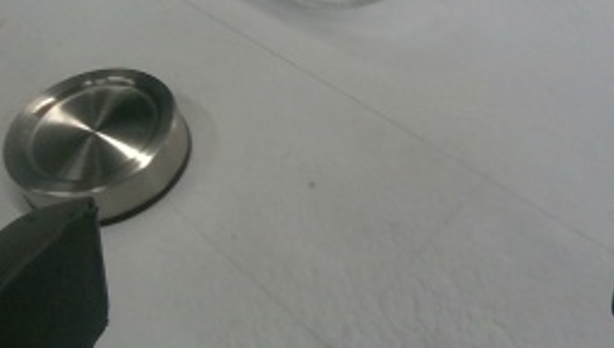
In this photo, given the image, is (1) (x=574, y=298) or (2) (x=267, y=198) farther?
(2) (x=267, y=198)

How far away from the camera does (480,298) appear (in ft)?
0.574

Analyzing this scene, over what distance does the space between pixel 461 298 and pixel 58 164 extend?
6.26 inches

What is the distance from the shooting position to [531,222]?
0.191 m

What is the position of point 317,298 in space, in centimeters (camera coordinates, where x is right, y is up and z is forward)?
(0.4, -4.3, 18.0)

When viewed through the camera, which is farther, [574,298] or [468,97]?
[468,97]

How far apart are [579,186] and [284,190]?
11.4cm

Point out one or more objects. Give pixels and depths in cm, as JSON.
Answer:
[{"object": "lid", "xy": [97, 140], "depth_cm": 21.0}]

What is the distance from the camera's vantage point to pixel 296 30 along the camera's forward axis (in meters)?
0.272

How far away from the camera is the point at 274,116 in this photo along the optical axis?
0.770ft

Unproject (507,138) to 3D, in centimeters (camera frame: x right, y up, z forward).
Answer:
(8.3, 1.5, 21.6)

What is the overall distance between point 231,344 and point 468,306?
3.18 inches

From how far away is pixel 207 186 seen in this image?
21.4 cm

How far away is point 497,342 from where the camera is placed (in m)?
0.166

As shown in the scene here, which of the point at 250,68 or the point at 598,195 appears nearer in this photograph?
the point at 598,195

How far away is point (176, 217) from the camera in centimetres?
20.6

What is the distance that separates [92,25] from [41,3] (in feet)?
0.142

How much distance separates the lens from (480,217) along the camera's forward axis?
19.4 cm
